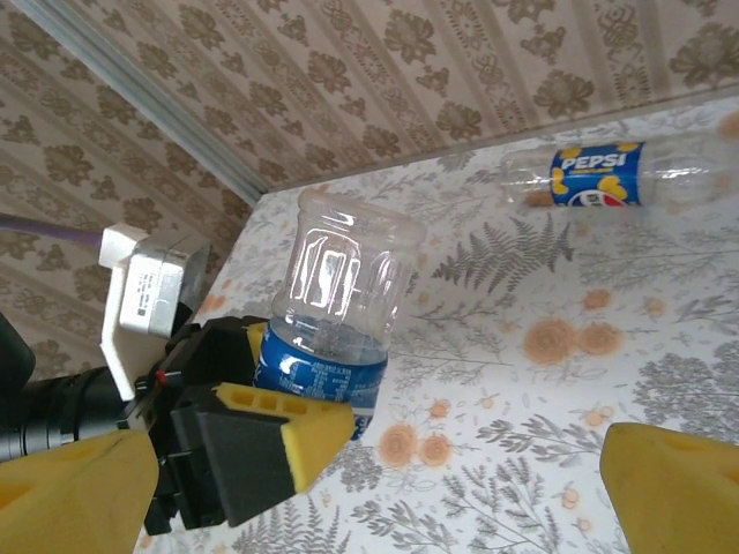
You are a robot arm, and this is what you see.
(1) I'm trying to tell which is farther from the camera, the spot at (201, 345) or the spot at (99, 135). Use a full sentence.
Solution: Of the two, the spot at (201, 345) and the spot at (99, 135), the farther is the spot at (99, 135).
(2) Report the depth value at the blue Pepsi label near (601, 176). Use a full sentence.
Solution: Seen from the camera, the blue Pepsi label near (601, 176) lies at a depth of 15.7 in.
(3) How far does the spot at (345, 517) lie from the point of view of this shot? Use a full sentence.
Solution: The estimated depth of the spot at (345, 517) from the camera is 16.8 in.
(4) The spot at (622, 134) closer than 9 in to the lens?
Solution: nope
